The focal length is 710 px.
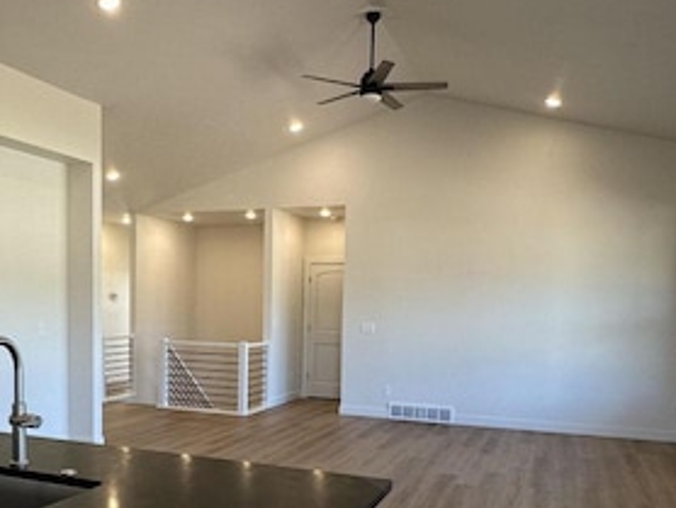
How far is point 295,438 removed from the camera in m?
6.95

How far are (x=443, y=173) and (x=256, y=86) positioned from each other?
249cm

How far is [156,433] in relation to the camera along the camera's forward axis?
7082mm

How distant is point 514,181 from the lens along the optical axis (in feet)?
26.4

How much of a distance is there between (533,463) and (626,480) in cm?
78

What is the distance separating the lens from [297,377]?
10.1 m

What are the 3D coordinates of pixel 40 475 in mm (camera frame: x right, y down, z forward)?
(-859, 636, 1907)

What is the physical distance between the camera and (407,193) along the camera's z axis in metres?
8.41

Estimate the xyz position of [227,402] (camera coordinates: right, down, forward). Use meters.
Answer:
(-1.40, 1.87, 8.63)

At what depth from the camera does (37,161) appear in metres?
5.91

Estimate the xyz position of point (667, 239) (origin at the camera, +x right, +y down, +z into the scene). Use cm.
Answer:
(325, -8, 756)

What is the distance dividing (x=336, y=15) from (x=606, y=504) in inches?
163

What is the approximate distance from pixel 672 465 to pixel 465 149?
12.6ft

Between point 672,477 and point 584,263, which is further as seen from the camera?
point 584,263

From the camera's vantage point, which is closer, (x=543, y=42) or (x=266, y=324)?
(x=543, y=42)

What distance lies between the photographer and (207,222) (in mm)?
10433

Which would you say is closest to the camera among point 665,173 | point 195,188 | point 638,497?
point 638,497

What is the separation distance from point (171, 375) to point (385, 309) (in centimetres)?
287

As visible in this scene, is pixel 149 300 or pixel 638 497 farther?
pixel 149 300

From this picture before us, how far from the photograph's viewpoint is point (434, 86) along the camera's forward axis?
562cm

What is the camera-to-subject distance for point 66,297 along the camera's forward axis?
20.3 ft

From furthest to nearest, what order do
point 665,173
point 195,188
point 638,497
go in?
point 195,188
point 665,173
point 638,497

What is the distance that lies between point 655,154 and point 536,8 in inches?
131
